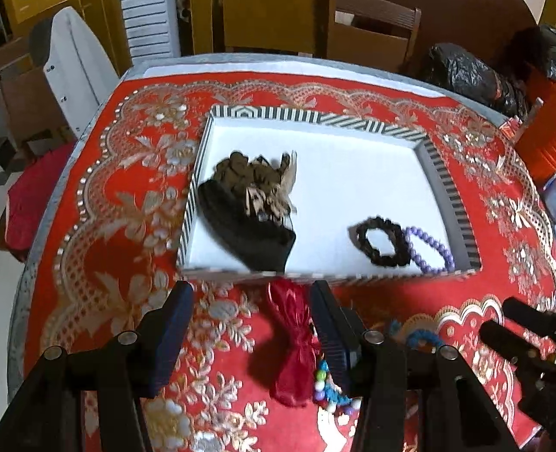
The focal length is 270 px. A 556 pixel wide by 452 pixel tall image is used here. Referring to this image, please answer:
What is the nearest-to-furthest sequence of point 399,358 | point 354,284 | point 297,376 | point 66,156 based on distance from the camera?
1. point 399,358
2. point 297,376
3. point 354,284
4. point 66,156

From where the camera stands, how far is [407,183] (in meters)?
0.332

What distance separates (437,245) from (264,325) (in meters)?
0.221

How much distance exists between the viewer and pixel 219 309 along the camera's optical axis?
8.81 inches

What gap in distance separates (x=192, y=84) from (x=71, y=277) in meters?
0.367

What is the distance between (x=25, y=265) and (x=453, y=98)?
861mm

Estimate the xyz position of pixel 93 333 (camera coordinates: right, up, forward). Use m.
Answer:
(-0.168, -0.103, 0.189)

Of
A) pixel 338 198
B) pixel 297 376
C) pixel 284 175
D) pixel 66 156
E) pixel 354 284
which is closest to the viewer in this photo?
pixel 297 376

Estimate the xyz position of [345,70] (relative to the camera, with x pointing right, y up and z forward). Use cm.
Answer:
(15.4, 33.6, 49.7)

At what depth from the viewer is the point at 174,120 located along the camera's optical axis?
0.346m

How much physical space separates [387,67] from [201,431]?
111.6cm

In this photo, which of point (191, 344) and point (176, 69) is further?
point (176, 69)

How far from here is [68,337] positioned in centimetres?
18.0

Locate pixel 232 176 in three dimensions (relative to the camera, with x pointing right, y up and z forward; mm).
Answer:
(-47, 52, 271)

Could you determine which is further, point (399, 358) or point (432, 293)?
point (432, 293)

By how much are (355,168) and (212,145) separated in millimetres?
186

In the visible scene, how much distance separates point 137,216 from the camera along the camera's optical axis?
258 mm

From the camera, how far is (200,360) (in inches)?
7.77

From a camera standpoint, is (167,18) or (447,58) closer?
(447,58)

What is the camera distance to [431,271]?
0.867 feet

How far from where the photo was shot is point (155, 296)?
220 millimetres

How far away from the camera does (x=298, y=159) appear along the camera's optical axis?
12.77 inches

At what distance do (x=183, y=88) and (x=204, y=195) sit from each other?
288mm
